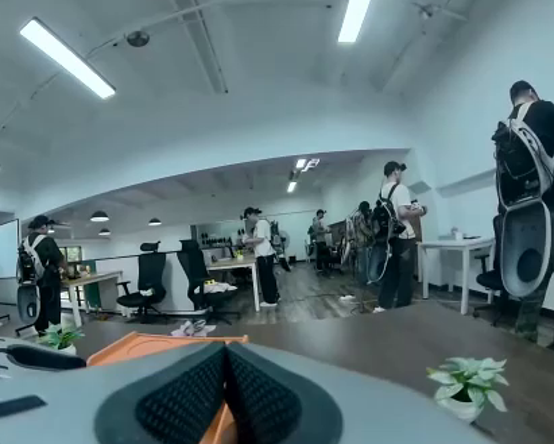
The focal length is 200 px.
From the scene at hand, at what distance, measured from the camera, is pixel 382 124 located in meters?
2.944

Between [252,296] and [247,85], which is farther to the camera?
[252,296]

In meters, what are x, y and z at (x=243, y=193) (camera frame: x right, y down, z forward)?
(-0.876, -0.764, 5.354)

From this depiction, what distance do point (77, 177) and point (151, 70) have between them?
2.451 m

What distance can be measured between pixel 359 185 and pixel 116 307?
573.7 centimetres

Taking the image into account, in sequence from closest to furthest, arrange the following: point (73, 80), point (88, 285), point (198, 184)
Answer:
point (73, 80)
point (88, 285)
point (198, 184)

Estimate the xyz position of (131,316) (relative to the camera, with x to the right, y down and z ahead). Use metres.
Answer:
(-2.208, 1.465, 2.414)

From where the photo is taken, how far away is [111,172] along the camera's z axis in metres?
2.720

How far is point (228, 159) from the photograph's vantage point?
2.823 metres

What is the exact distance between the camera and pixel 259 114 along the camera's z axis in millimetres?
2894

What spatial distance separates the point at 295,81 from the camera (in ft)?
9.707

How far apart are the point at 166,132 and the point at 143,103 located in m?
0.805

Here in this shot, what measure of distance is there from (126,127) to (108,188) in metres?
1.125

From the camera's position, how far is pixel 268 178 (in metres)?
5.465

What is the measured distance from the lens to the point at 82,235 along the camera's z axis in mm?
4223

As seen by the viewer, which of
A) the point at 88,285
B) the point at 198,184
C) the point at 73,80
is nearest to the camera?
the point at 73,80

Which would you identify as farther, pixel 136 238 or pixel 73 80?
pixel 136 238

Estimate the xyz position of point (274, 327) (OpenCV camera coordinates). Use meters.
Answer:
(0.002, 0.298, 0.540)

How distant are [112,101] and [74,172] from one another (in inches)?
62.45

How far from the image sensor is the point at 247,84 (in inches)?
114.88

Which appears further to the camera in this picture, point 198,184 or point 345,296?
point 198,184

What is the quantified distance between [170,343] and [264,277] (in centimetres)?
273.1

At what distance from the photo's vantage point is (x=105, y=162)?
107.25 inches
